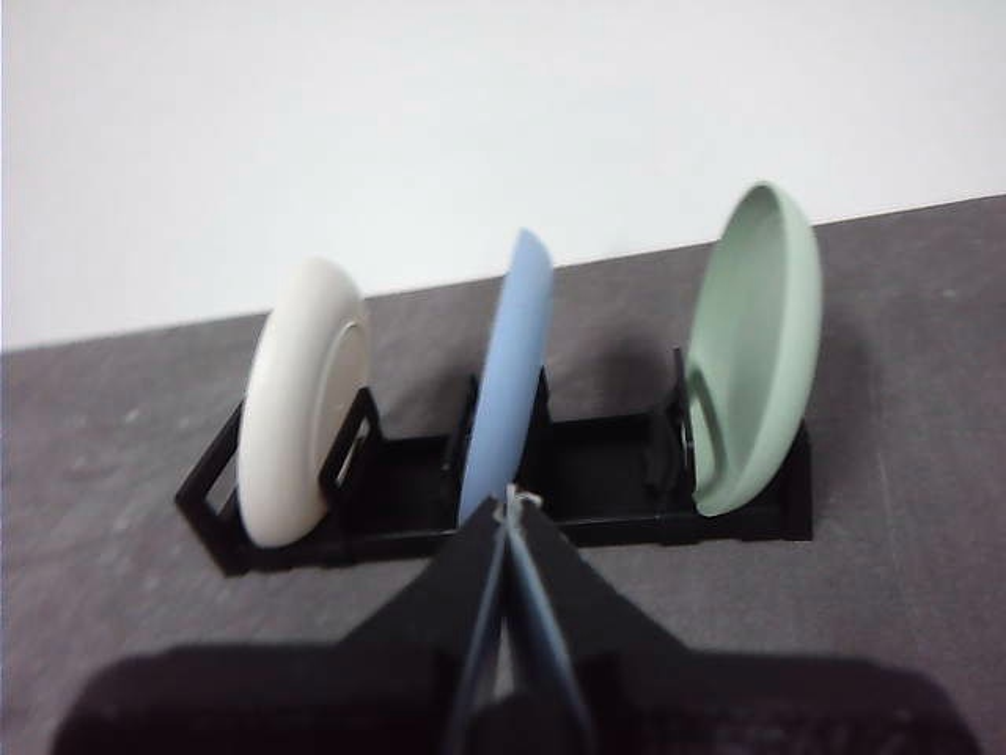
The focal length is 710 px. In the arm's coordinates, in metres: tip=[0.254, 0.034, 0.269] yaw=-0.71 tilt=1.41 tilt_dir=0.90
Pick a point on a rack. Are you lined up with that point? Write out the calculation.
Rack: pixel (411, 489)
Going straight down, the gripper lands: below the image
Offset right in the image ≈ -0.128 m
Offset up in the image ≈ 0.313 m
Image right, in the arm's axes = (cos(yaw), sin(yaw)) = (cos(-0.71), sin(-0.71)) = (0.758, -0.652)
Image up, in the arm's axes = (-sin(yaw), cos(yaw)) = (0.652, 0.758)
Move = offset right × image right + offset up × image up = -0.128 × (0.758, -0.652) + 0.313 × (0.652, 0.758) = (0.107, 0.321) m
Goal = tip + move = (0.254, 0.034) + (0.107, 0.321) = (0.361, 0.355) m
Length of the move = √(0.107² + 0.321²) = 0.338 m
Lined up (within 0.02 m)? 0.338 ≥ 0.02, so no
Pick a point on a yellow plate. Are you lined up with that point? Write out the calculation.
Yellow plate: pixel (307, 401)
Going straight down, the gripper lands: below the image
Offset right in the image ≈ -0.145 m
Offset up in the image ≈ 0.246 m
Image right, in the arm's axes = (cos(yaw), sin(yaw)) = (cos(-0.71), sin(-0.71)) = (0.758, -0.652)
Image up, in the arm's axes = (-sin(yaw), cos(yaw)) = (0.652, 0.758)
Move = offset right × image right + offset up × image up = -0.145 × (0.758, -0.652) + 0.246 × (0.652, 0.758) = (0.050, 0.281) m
Goal = tip + move = (0.254, 0.034) + (0.050, 0.281) = (0.304, 0.315) m
Length of the move = √(0.050² + 0.281²) = 0.285 m
Lined up (within 0.02 m)? 0.285 ≥ 0.02, so no
